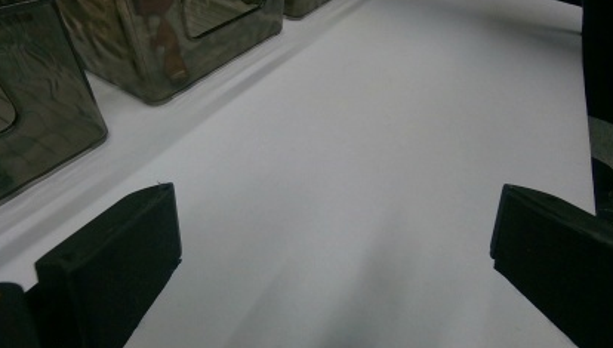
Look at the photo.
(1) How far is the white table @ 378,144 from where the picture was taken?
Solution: Depth: 21.0 centimeters.
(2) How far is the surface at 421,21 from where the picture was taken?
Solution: Depth: 34.6 centimeters.
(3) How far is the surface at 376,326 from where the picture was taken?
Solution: Depth: 13.5 centimeters.
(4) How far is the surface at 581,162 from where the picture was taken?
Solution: Depth: 22.3 centimeters.
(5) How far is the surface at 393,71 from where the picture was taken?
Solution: Depth: 27.3 centimeters.
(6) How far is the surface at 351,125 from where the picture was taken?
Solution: Depth: 22.1 centimeters.
